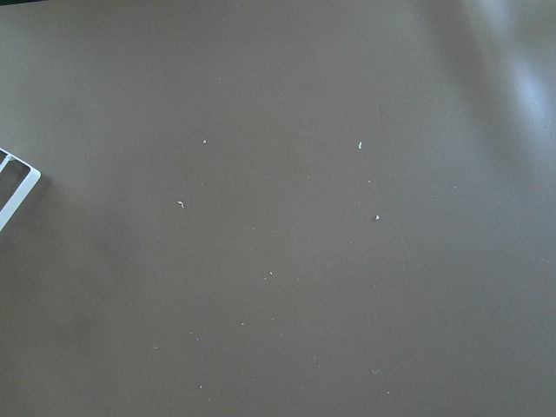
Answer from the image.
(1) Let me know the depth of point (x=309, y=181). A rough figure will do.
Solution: About 37 centimetres from the camera.
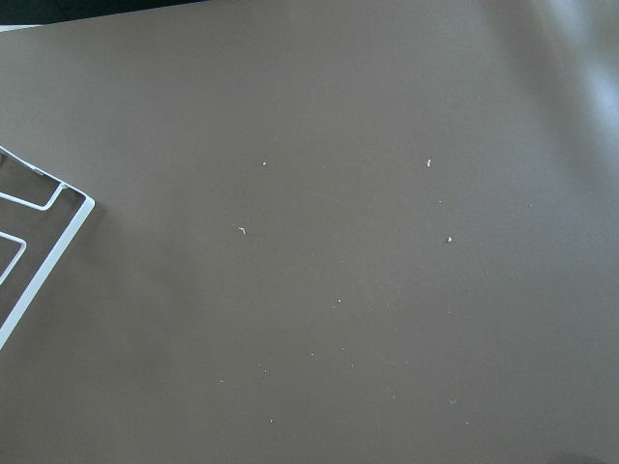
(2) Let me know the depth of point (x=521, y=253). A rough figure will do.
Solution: About 39 centimetres from the camera.
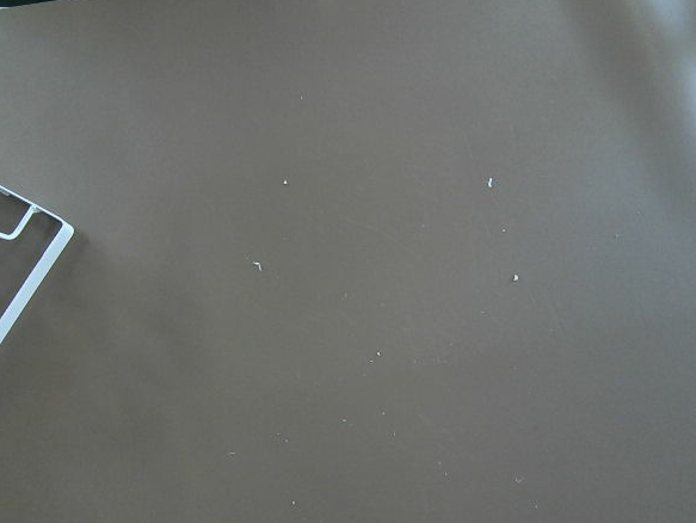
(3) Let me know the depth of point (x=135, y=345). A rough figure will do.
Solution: About 36 centimetres from the camera.
